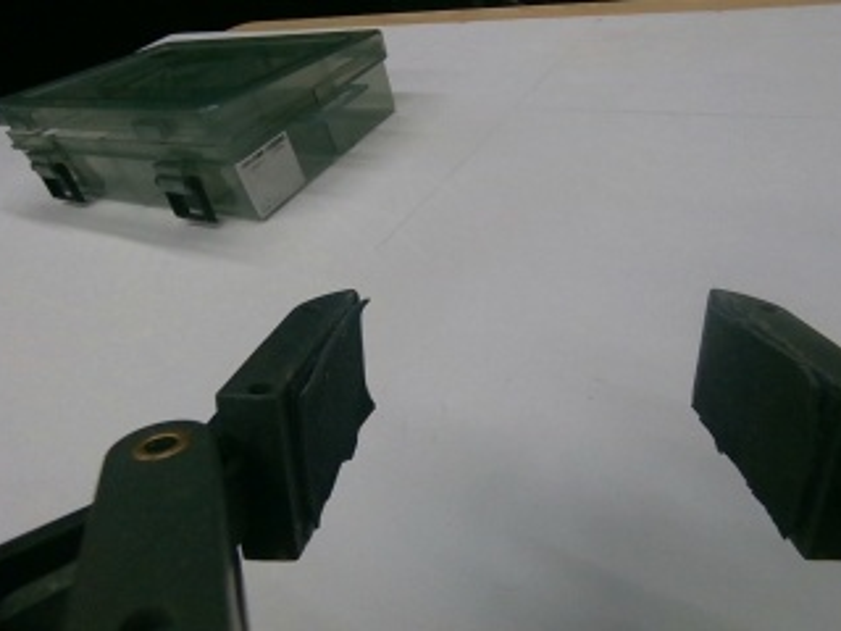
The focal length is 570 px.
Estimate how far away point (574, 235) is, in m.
0.227
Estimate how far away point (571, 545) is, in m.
0.138
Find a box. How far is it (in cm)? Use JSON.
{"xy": [198, 127], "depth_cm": 25.1}
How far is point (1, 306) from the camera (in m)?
0.271
